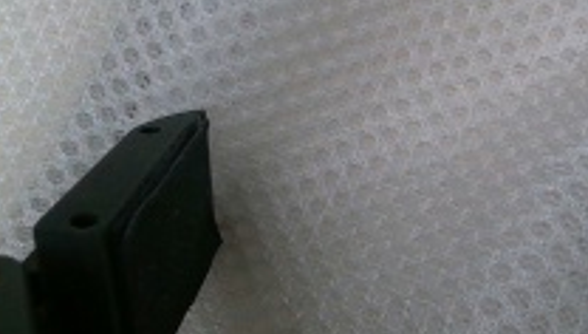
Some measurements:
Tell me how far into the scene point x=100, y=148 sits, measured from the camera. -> 111 mm.
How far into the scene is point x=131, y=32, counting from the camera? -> 113 mm.
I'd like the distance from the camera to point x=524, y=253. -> 90 mm.
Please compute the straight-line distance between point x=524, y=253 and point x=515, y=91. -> 25 mm.
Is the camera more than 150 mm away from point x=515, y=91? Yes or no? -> No.
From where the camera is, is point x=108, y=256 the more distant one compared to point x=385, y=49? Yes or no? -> No.
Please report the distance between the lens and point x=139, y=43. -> 112 mm.
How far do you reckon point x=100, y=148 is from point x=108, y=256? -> 44 mm.
